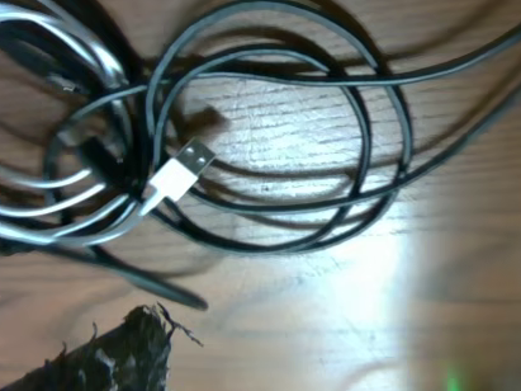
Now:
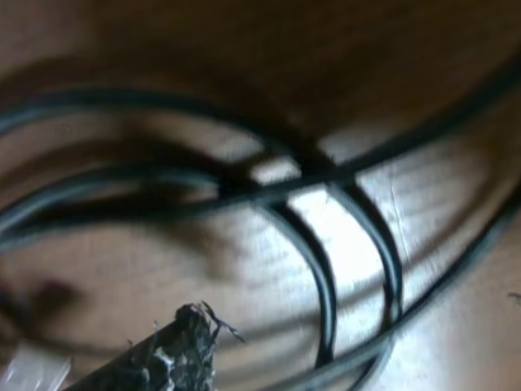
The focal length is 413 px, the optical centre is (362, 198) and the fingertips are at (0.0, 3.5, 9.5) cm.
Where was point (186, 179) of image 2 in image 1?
[310, 62]
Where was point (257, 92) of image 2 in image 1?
[367, 22]
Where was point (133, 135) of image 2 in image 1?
[291, 30]
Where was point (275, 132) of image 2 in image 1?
[369, 48]
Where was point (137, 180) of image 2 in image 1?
[281, 56]
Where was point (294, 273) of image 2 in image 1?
[349, 139]
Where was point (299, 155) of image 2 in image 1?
[376, 65]
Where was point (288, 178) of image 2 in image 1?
[367, 75]
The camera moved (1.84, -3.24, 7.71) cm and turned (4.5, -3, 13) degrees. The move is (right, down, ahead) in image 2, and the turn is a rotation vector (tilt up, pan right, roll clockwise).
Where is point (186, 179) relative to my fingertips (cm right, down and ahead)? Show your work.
In image 1: (310, 62)
Lens distortion: small
With the camera's turn undone = (310, 62) rotated by (-4.5, 3, -13) degrees = (308, 110)
Shift in x = 308 - 186 = 122 px
Pixels from centre = 308 - 362 = -54 px
Depth = (focal length * move right - pixels from centre * move ahead) / shift = (413 * 1.84 - (-54) * 7.71) / 122 = (759.92 - (-416.34)) / 122 = 1176.26 / 122 = 9.6 cm
Right of the camera = (x - centre x) * depth / focal length = (186 - 362) * 9.6 / 413 = -4.1 cm
Down from the camera = (y - centre y) * depth / focal length = (179 - 198) * 9.6 / 413 = -0.4 cm
Offset = (right, down, depth) - fingertips = (-4.1, -0.4, 9.6) - (0.0, 3.5, 9.5) = (-4.1, -3.9, 0.1) cm
Between the fingers? no
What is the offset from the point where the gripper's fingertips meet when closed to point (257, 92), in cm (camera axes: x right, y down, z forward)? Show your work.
In image 1: (367, 22)
Lens distortion: small
With the camera's turn undone = (367, 22) rotated by (-4.5, 3, -13) degrees = (353, 60)
Shift in x = 353 - 257 = 96 px
Pixels from centre = 353 - 362 = -9 px
Depth = (focal length * move right - pixels from centre * move ahead) / shift = (413 * 1.84 - (-9) * 7.71) / 96 = (759.92 - (-69.39)) / 96 = 829.31 / 96 = 8.6 cm
Right of the camera = (x - centre x) * depth / focal length = (257 - 362) * 8.6 / 413 = -2.2 cm
Down from the camera = (y - centre y) * depth / focal length = (92 - 198) * 8.6 / 413 = -2.2 cm
Offset = (right, down, depth) - fingertips = (-2.2, -2.2, 8.6) - (0.0, 3.5, 9.5) = (-2.2, -5.7, -0.9) cm
Between the fingers? no
